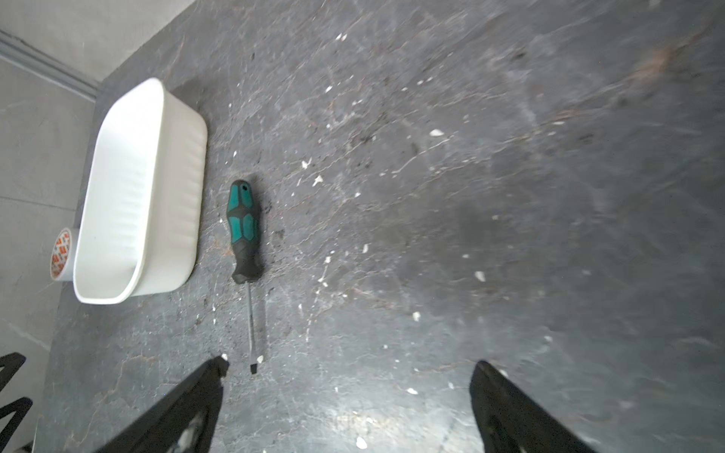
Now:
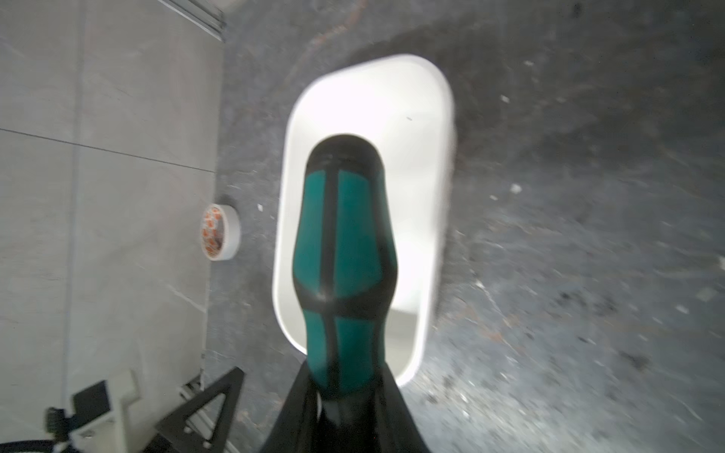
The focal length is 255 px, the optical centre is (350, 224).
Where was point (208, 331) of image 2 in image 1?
[50, 363]
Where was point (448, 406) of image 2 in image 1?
[205, 321]
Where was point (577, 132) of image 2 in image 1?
[255, 115]
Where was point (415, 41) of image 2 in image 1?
[194, 82]
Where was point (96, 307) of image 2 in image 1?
out of view
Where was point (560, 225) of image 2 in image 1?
[252, 168]
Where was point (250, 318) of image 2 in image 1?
[86, 327]
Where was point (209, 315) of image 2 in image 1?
[53, 345]
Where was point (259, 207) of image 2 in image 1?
hidden
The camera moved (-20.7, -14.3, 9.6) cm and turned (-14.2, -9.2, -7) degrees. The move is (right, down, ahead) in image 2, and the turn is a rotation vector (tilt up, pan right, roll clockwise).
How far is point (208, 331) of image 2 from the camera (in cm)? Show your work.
Same point in image 1: (50, 363)
Lens distortion: small, but non-square pixels can throw off triangulation
Estimated depth ~ 47.2 cm
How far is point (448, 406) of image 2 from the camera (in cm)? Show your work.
Same point in image 1: (205, 321)
Lens distortion: small, but non-square pixels can throw off triangulation
Estimated depth ~ 22.6 cm
